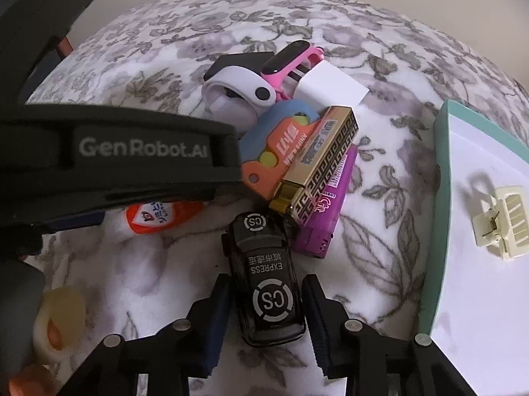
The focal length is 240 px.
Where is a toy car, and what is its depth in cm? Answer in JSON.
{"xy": [254, 242], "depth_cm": 11.4}
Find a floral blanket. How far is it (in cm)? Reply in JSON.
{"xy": [149, 59], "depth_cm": 23.0}
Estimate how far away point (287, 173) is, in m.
0.126
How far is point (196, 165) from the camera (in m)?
0.062
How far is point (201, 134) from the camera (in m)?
0.065
